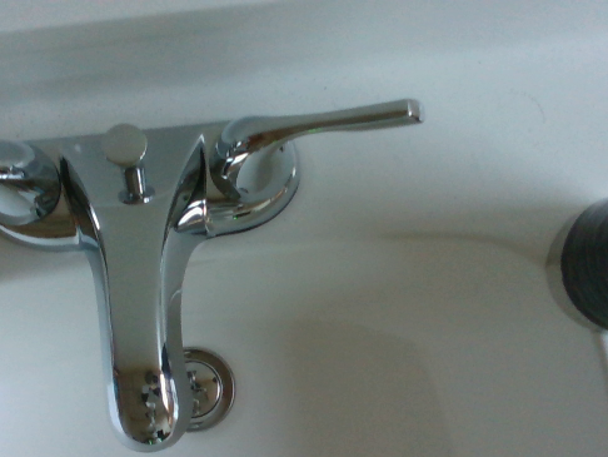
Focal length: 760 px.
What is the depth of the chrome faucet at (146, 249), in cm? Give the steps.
Real size ≈ 12.7 cm
Edges: (135, 128), (164, 447)
Size in pixels = √((164 − 135)² + (447 − 128)²) = 320 px
Distance = focal length × real size ÷ size in pixels = 760 × 12.7 ÷ 320 = 30.2 cm
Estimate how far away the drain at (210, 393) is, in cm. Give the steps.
Real size ≈ 3.3 cm
Edges: (208, 352), (212, 426)
Size in pixels = √((212 − 208)² + (426 − 352)²) = 74 px
Distance = focal length × real size ÷ size in pixels = 760 × 3.3 ÷ 74 = 33.9 cm
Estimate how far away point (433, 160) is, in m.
0.353
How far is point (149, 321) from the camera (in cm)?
28.5
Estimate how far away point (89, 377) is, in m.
0.343
